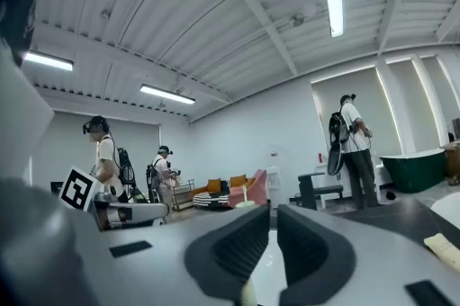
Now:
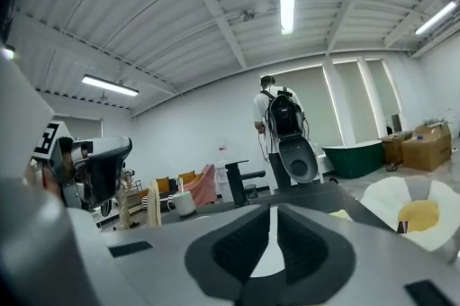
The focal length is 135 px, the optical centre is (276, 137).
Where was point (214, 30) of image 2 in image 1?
[265, 38]
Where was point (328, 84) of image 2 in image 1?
[383, 86]
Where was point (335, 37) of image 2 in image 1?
[386, 35]
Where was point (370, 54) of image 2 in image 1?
[423, 50]
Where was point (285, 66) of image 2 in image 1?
[337, 69]
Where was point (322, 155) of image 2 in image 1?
[380, 165]
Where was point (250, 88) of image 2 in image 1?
[302, 94]
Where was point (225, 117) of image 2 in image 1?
[277, 124]
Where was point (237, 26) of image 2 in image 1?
[286, 32]
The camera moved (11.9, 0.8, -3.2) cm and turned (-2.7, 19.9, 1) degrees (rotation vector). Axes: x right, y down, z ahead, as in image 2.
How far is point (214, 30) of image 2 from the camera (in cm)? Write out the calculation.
Match in image 1: (265, 38)
Lens distortion: too large to triangulate
Depth by eye ≈ 168.8 cm
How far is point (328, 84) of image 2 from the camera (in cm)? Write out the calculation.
Match in image 1: (383, 86)
Lens distortion: too large to triangulate
Depth by eye ≈ 297.6 cm
